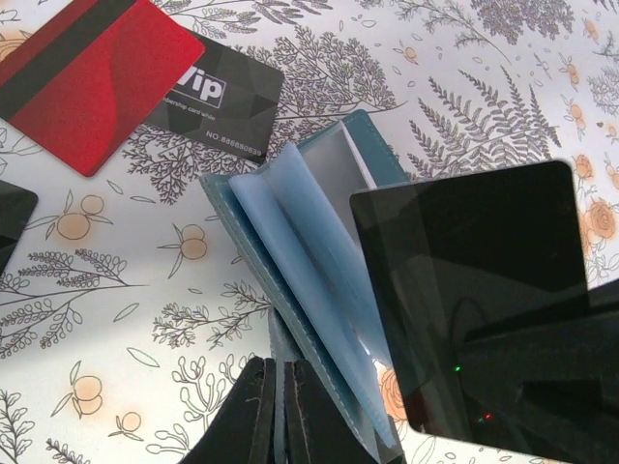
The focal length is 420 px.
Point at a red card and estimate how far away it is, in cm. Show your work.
Position in the image: (78, 86)
Edge pixels: (41, 29), (143, 120)
Size in pixels = sqrt((143 - 41)**2 + (120 - 29)**2) = 137 px
Actual size ~ 5.5 cm
Depth = focal length * actual size / size in pixels = 420 * 5.5 / 137 = 16.9 cm
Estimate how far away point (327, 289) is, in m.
0.124
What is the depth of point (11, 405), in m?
0.141
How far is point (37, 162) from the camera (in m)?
0.160
